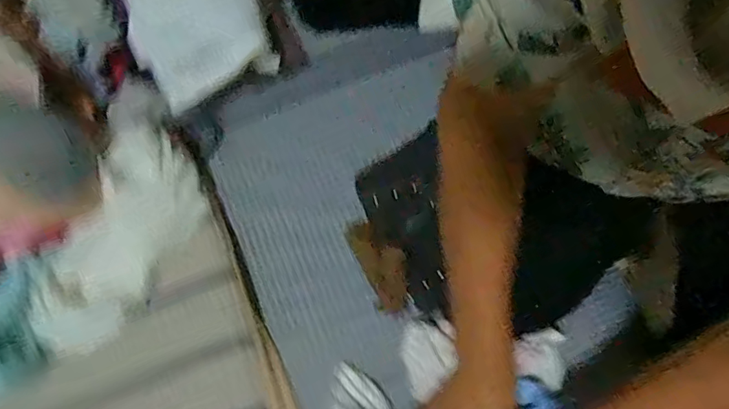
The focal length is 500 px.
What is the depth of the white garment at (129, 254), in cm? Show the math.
Opposite edges: (171, 138), (50, 353)
True span ≈ 27.8 cm
Span in the image = √((171 − 50)² + (353 − 138)²) = 247 px
Depth = focal length × true span ÷ span in the image = 500 × 27.8 ÷ 247 = 56.3 cm
